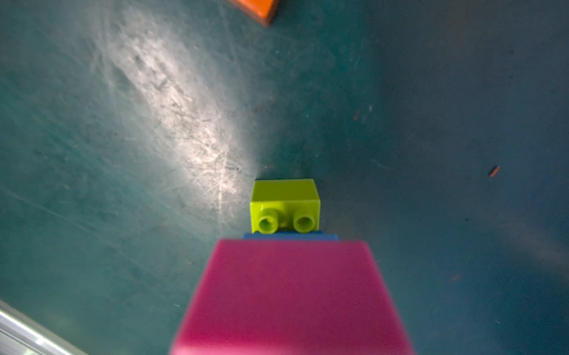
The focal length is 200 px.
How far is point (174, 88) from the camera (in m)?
0.085
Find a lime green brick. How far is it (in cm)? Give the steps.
Pixel: (285, 201)
Edge pixels: (250, 207), (320, 205)
Apparent size = √((320 - 250)² + (207 - 205)²) = 70 px
True size ≈ 3.0 cm
Distance = focal length × true size / apparent size = 200 × 3.0 / 70 = 8.6 cm
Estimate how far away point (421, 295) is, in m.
0.152
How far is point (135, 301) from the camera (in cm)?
13.7
